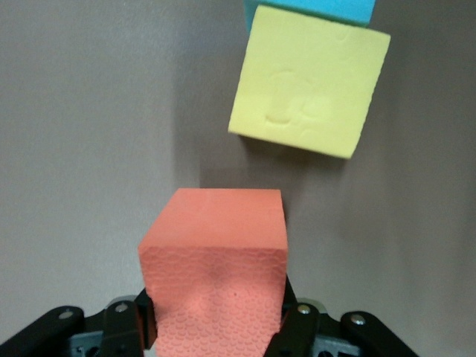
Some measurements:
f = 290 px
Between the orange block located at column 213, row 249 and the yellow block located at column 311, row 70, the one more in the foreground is the orange block.
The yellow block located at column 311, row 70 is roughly 6.2 centimetres across.
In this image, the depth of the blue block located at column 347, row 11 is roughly 12.7 centimetres.
